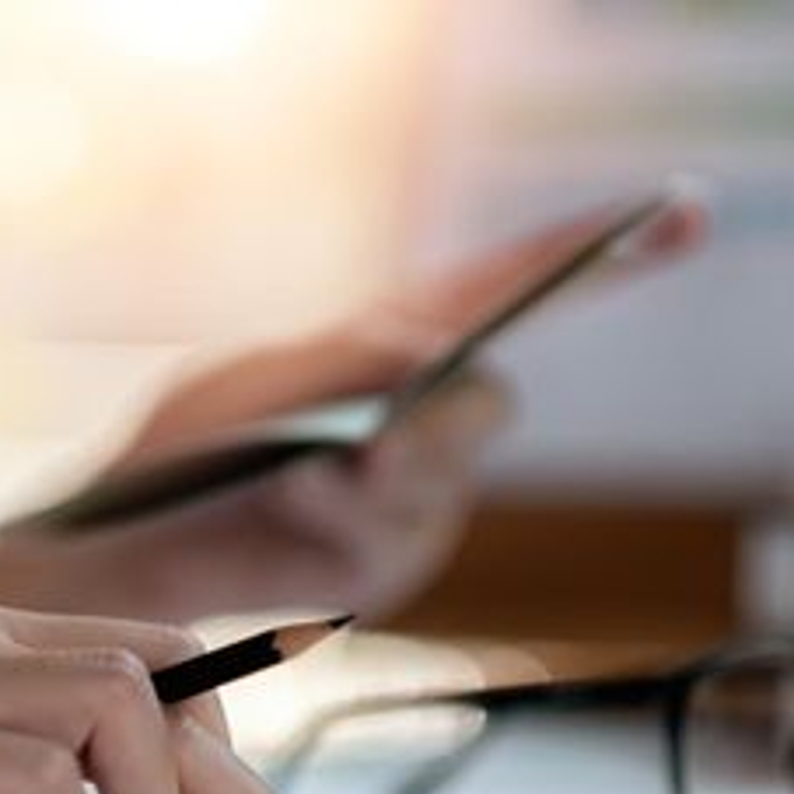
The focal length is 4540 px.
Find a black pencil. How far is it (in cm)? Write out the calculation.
Pixel: (243, 659)
Endpoints: (155, 690), (348, 617)
Apparent size = √((348 − 155)² + (690 − 617)²) = 206 px
Physical size ≈ 3.6 cm
Depth = focal length × physical size / apparent size = 4540 × 3.6 / 206 = 79.3 cm
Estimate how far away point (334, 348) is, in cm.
113.3
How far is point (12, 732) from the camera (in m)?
0.78
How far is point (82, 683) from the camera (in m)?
0.79
